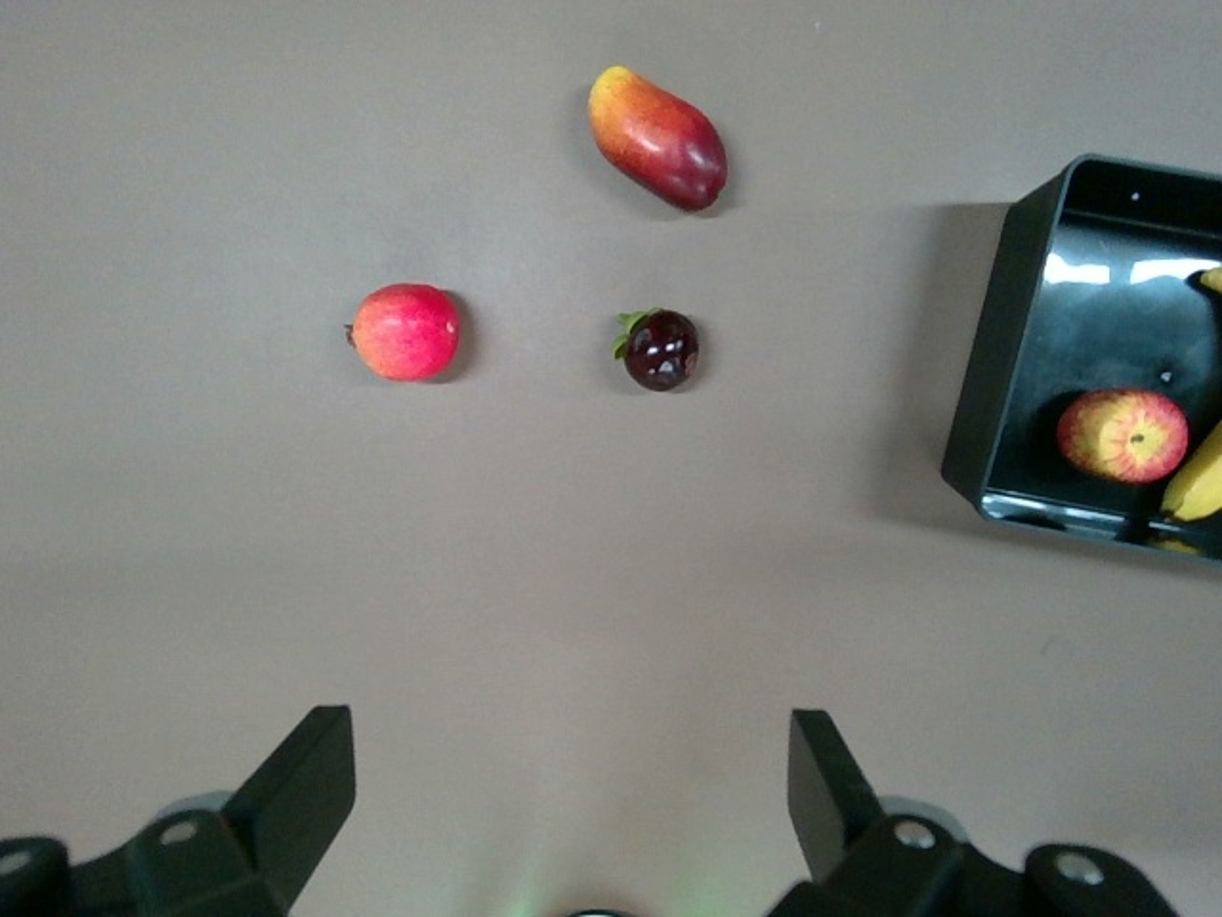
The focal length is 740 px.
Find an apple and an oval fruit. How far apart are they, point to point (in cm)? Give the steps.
Apple: pixel (1117, 434), depth ≈ 51.9 cm
Oval fruit: pixel (652, 134), depth ≈ 51.9 cm
Difference in the image plane ≈ 39.1 cm
Depth difference = 51.9 − 51.9 = 0.0 cm
Straight-line distance = √(difference in the image plane² + depth difference²) = √(39.1² + 0.0²) = 39.1 cm
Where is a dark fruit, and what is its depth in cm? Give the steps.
Position in the image: (659, 344)
Opposite edges: (615, 350), (697, 350)
Span in the image = 697 − 615 = 82 px
True span ≈ 6.3 cm
Depth = focal length × true span ÷ span in the image = 740 × 6.3 ÷ 82 = 56.9 cm
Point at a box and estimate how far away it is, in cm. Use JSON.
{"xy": [1096, 304], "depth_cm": 56.8}
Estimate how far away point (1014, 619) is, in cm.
61.5
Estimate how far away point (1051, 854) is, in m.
0.099
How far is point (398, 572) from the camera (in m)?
0.649
